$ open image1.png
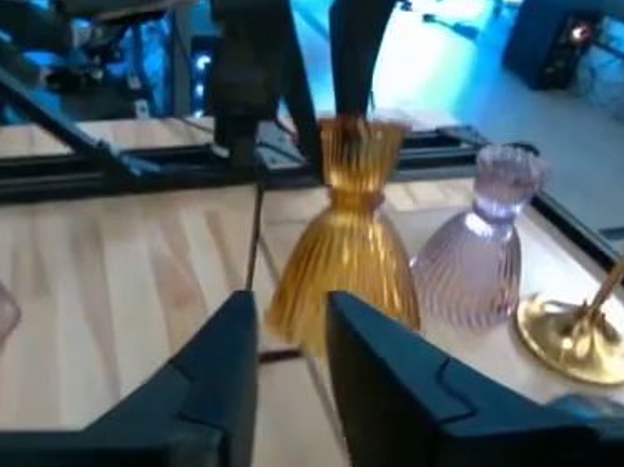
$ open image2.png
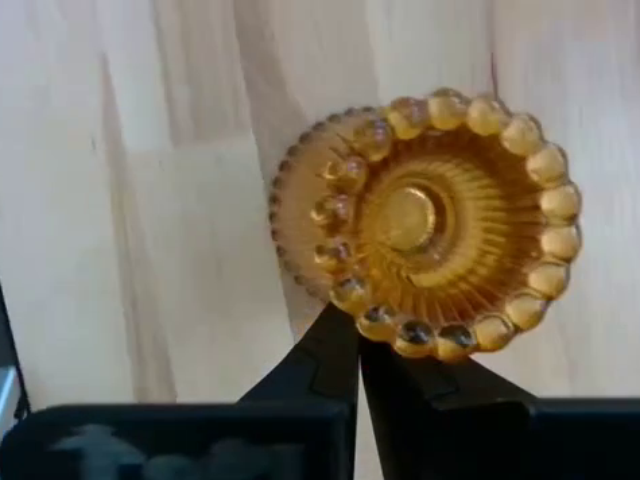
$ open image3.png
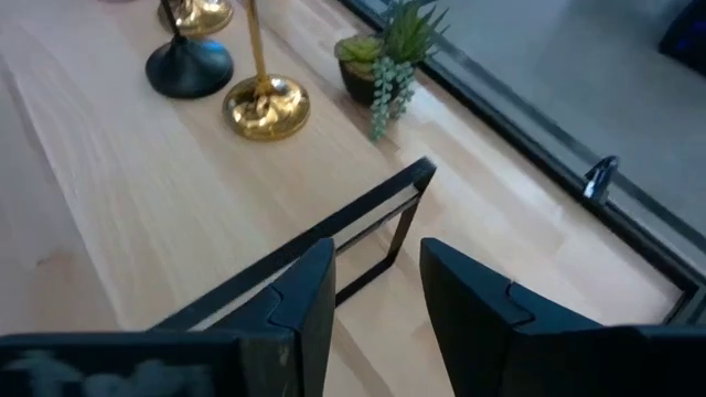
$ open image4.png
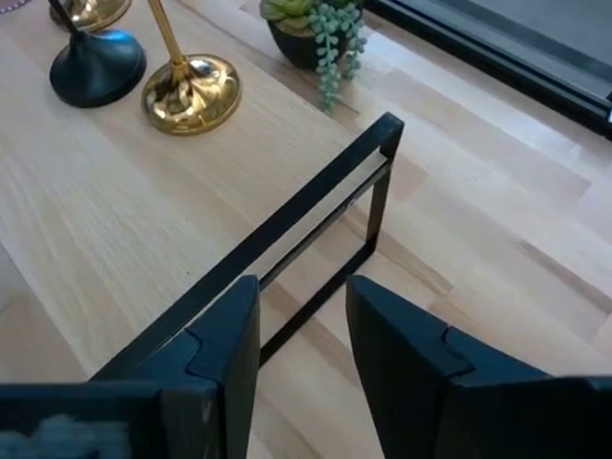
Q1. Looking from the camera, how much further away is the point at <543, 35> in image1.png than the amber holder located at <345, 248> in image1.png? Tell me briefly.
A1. I'd say 3147 millimetres.

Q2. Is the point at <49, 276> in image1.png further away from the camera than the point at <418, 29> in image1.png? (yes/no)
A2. no

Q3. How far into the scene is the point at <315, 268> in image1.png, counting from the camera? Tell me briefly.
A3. I'd say 224 millimetres.

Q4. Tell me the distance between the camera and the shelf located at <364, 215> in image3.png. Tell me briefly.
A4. The depth is 207 millimetres.

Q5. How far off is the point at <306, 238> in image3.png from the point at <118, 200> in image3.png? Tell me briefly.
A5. About 135 millimetres, straight-line.

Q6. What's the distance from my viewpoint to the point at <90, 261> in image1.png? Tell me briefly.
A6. Close to 522 millimetres.

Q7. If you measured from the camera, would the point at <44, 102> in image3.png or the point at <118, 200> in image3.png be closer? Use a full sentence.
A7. The point at <118, 200> in image3.png is closer to the camera.

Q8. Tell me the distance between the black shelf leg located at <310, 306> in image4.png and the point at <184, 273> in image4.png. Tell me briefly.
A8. ~162 millimetres

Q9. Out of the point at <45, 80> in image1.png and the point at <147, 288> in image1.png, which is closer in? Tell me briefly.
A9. The point at <147, 288> in image1.png, it seems.

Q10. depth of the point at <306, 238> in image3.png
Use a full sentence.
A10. The camera is 192 millimetres from the point at <306, 238> in image3.png.

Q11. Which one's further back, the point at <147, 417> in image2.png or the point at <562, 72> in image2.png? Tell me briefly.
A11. The point at <562, 72> in image2.png lies farther out.

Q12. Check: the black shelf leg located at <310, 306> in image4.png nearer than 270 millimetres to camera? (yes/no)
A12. no

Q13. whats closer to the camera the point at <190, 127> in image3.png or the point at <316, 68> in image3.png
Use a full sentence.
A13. It looks like the point at <190, 127> in image3.png is nearer.

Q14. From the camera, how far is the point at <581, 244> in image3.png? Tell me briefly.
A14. Around 403 millimetres.

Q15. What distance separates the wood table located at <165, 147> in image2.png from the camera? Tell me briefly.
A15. 146 millimetres, roughly.

